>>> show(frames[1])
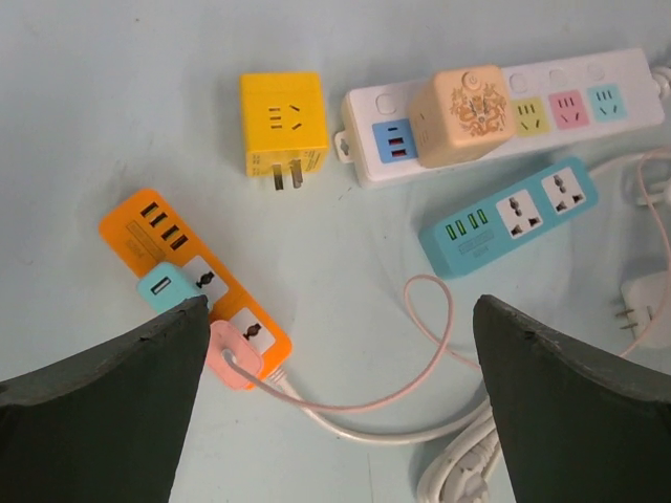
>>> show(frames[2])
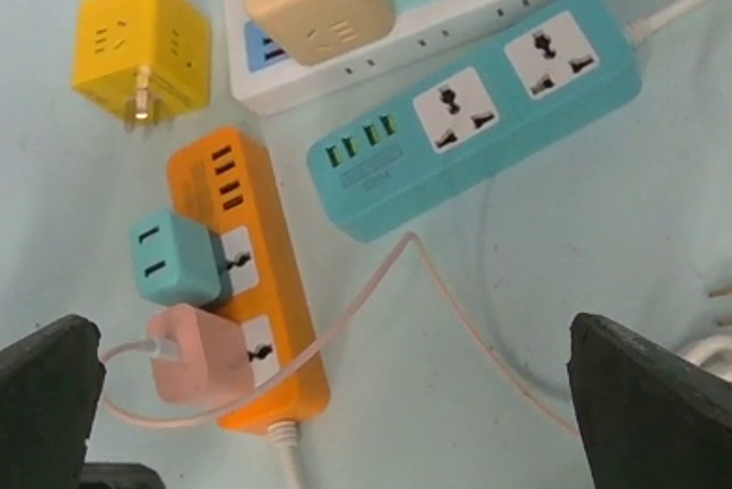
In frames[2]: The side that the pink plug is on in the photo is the left.
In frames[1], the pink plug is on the left.
